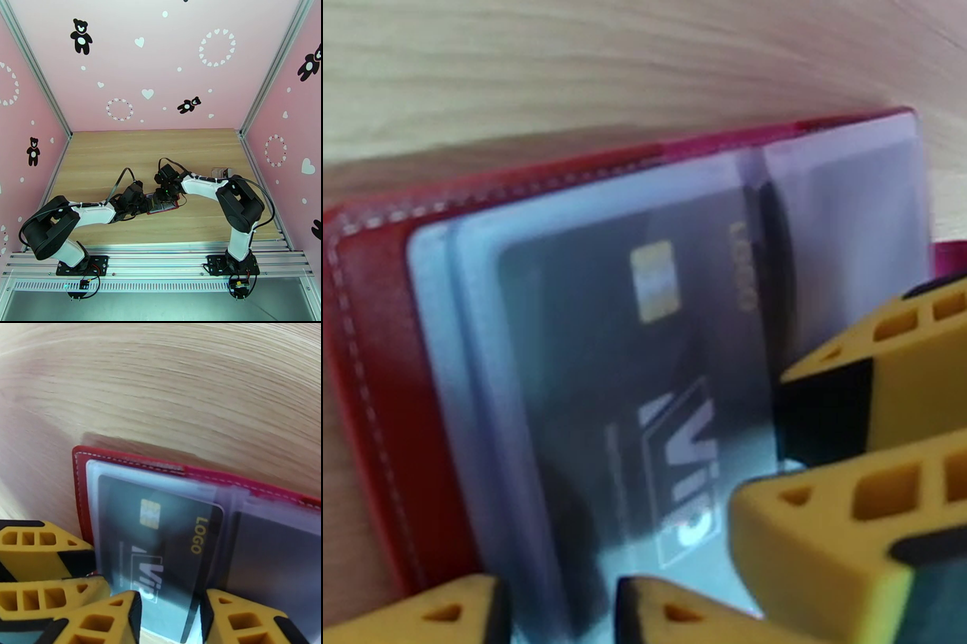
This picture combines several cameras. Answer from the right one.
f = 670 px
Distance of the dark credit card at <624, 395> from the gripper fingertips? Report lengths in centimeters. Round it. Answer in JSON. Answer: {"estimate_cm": 3}
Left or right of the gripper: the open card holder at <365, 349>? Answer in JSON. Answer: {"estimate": "left"}
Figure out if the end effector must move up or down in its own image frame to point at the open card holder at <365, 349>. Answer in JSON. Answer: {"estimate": "up"}
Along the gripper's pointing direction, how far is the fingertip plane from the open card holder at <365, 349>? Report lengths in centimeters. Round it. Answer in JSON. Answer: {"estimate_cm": 1}
